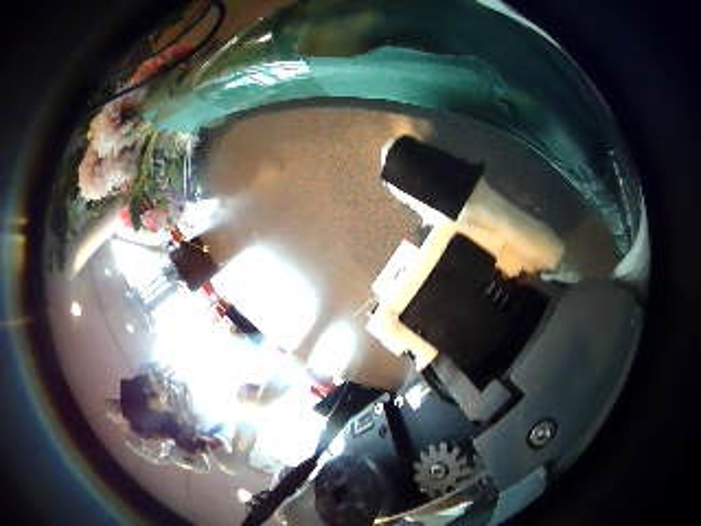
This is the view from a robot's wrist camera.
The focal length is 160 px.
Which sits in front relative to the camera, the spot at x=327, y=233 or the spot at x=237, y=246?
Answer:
the spot at x=327, y=233
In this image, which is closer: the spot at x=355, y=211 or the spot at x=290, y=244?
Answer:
the spot at x=355, y=211
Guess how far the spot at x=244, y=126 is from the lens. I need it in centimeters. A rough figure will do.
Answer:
~9cm
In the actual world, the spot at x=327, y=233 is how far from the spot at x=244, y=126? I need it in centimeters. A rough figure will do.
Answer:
~11cm
